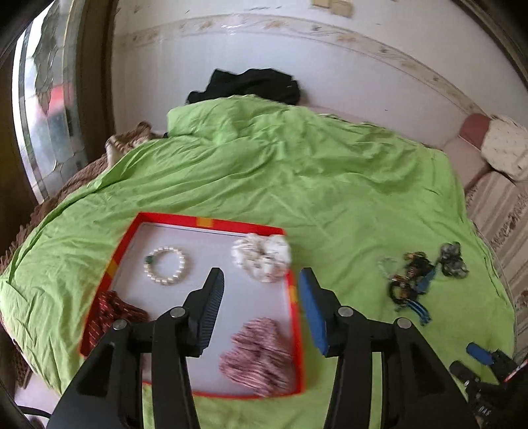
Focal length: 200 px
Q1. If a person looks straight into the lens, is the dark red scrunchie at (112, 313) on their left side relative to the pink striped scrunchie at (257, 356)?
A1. No

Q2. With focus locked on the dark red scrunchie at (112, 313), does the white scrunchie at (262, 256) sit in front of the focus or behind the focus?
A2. Behind the focus

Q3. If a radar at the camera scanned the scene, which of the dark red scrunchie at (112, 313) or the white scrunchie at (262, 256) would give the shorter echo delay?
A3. The dark red scrunchie

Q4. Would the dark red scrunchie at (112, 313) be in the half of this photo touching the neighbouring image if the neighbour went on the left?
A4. Yes

